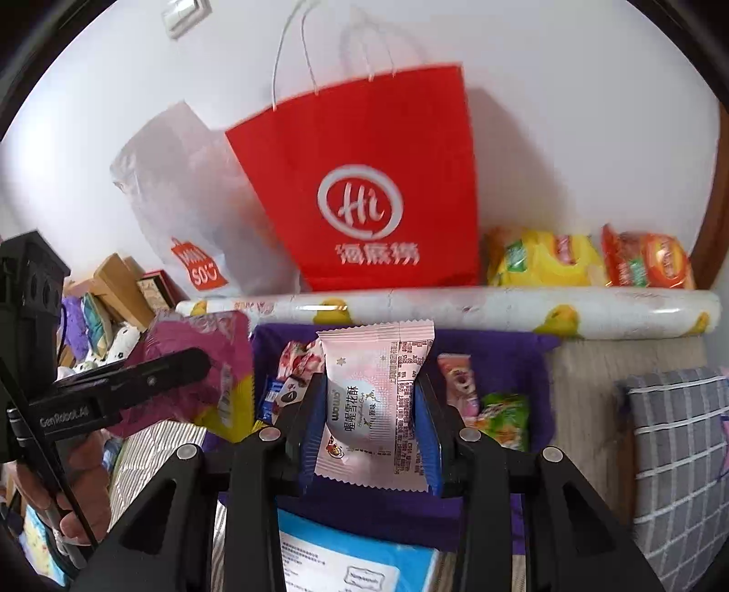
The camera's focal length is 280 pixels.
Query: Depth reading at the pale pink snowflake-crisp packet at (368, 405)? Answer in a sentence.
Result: I'd say 0.109 m.
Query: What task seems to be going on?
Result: Grippers are moving snack packets into or out of a purple container.
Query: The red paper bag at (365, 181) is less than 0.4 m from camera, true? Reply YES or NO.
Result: YES
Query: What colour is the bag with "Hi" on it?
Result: red
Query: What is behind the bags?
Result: a plain white wall
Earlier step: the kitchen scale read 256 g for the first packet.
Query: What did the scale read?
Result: 256 g
